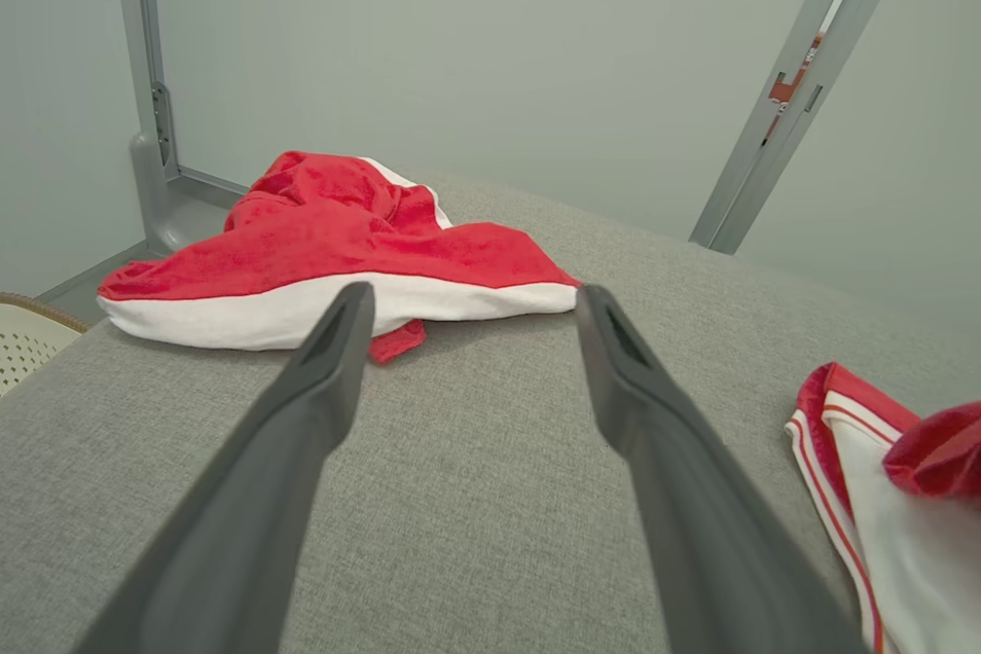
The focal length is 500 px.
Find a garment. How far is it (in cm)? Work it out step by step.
Pixel: (333, 223)
Endpoints: (192, 244), (571, 277)
Apparent span = √((571 − 192)² + (277 − 244)²) = 380 px
Real span ≈ 23.6 cm
Depth = focal length × real span / apparent span = 500 × 23.6 / 380 = 31.1 cm
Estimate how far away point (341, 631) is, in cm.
18.1
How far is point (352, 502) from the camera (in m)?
0.216
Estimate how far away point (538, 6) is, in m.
0.700
